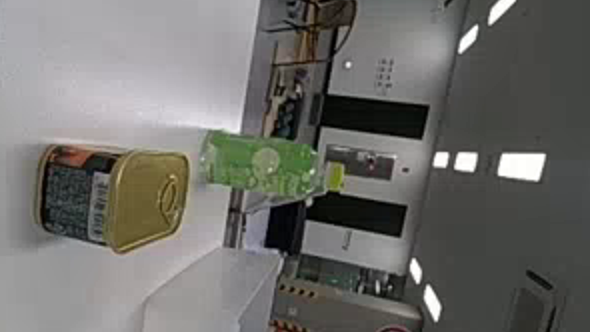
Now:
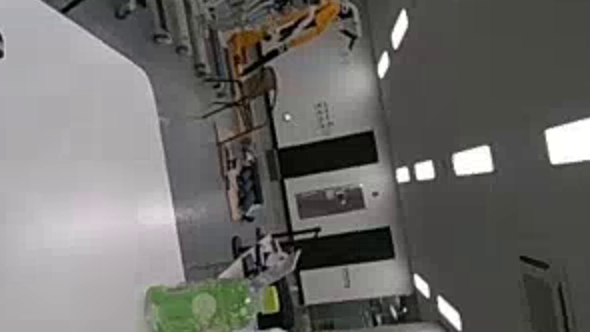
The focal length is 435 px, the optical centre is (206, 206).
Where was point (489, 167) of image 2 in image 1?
[535, 175]
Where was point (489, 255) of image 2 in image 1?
[495, 260]
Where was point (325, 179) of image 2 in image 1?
[362, 139]
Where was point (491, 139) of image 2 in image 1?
[550, 148]
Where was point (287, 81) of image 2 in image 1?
[362, 23]
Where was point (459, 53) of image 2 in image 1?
[558, 47]
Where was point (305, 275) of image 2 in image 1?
[309, 224]
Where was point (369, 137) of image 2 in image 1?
[422, 111]
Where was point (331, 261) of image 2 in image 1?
[338, 219]
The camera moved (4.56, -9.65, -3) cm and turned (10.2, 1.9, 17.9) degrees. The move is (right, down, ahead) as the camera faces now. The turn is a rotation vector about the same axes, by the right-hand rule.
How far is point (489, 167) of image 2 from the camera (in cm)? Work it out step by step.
Match in image 1: (535, 175)
Lens distortion: small
Corrected for the turn = (535, 175) rotated by (-10.2, -1.9, -17.9) degrees = (495, 157)
Parallax in y = 157 - 167 = -10 px
Pixels from centre = 157 - 206 = -49 px
Depth = (focal length · move down - pixels from centre · move ahead) / parallax = (435 · (-9.65) - (-49) · (-3)) / (-10) = (-4197.75 - 147) / (-10) = -4344.75 / (-10) = 434.5 cm
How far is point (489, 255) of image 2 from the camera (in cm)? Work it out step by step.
Match in image 1: (495, 260)
Lens distortion: small
Corrected for the turn = (495, 260) rotated by (-10.2, -1.9, -17.9) degrees = (495, 247)
Parallax in y = 247 - 255 = -8 px, too small to triangulate
Depth by eye ≈ 470.1 cm
